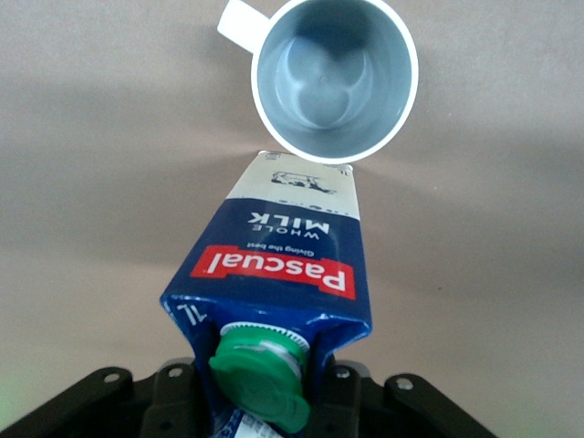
[INFO] the smooth green plastic cap located at (258, 365) observed depth: 0.10 m
[INFO] the smooth green plastic cap located at (258, 365) grip opening: 0.03 m
[INFO] distance camera to the cup located at (335, 61): 0.26 m
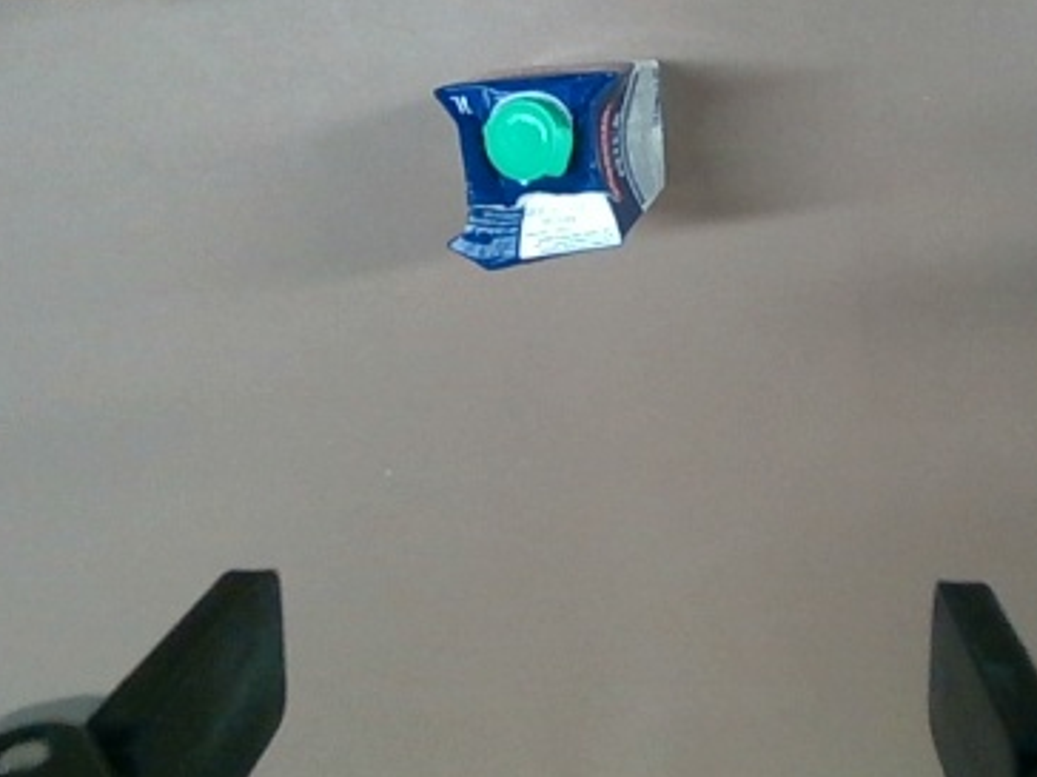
[INFO] the smooth green plastic cap located at (528, 126) observed depth: 0.40 m
